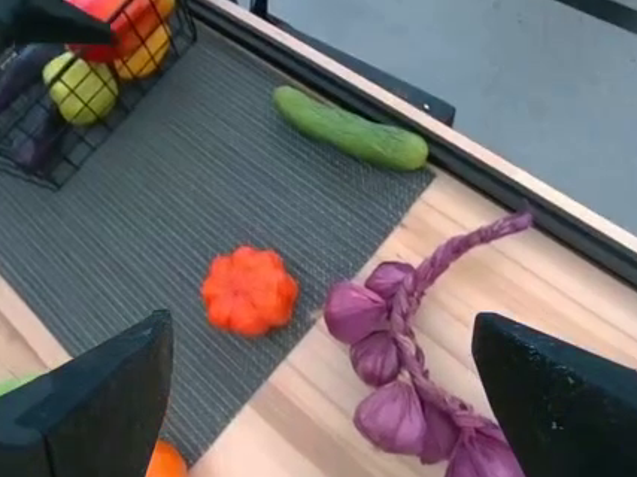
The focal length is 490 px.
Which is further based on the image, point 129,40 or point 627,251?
point 129,40

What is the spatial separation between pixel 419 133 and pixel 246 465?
1.108 feet

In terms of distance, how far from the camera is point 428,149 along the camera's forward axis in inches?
18.21

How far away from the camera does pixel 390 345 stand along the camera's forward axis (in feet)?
1.210

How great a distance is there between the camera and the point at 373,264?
0.442 meters

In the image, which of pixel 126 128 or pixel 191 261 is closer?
pixel 191 261

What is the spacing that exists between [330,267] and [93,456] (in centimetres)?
38.2

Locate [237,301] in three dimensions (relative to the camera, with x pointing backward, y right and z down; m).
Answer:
(-0.393, -0.067, 0.052)

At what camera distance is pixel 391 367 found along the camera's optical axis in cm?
36.6

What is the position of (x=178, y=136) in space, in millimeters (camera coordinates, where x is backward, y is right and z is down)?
(-518, -153, -111)

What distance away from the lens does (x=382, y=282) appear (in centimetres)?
39.2

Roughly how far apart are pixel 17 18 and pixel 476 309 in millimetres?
390

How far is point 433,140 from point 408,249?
10.8 centimetres

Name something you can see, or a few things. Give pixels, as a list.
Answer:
- purple bulb string (410,371)

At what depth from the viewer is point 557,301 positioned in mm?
410

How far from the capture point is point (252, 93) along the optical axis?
522mm

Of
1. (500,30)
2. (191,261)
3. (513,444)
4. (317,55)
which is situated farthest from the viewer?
(500,30)

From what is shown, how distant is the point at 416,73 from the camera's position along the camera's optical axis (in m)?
1.493
